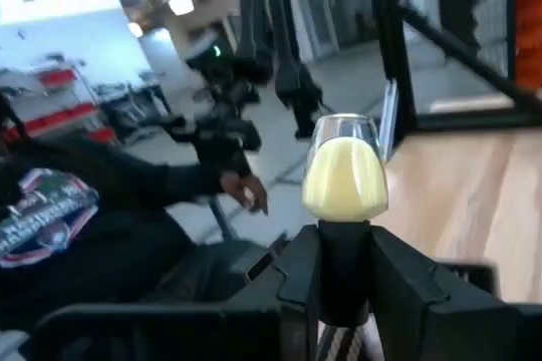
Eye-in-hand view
An arm moving in from the image's right side grabs the first object it reaches horizontally. Which is it, the dark sleeve near (x=165, y=185) or the pale yellow bottle near (x=343, y=184)? Format: JSON
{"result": "the pale yellow bottle"}
If the camera fired its flash, would the pale yellow bottle near (x=343, y=184) catch more of that light than the dark sleeve near (x=165, y=185)? Format: JSON
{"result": "yes"}
From the camera's perspective, is 'to the right of the dark sleeve near (x=165, y=185)' a wrong description of where the pale yellow bottle near (x=343, y=184) is? Format: JSON
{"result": "no"}
With a depth crop keeping only points closer than some threshold, which of the dark sleeve near (x=165, y=185) or the pale yellow bottle near (x=343, y=184) could be kept while the other is removed? Format: JSON
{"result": "the pale yellow bottle"}
